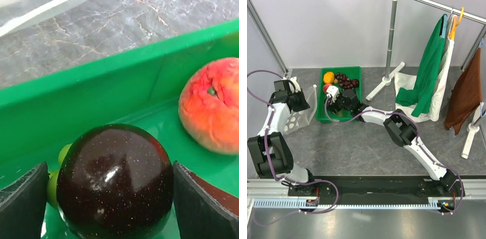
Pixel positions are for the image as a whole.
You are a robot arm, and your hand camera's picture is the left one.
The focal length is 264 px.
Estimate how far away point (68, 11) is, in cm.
26.5
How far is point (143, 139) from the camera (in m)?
0.137
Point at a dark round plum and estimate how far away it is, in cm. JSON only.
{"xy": [115, 185], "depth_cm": 12.0}
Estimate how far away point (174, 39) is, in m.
0.172
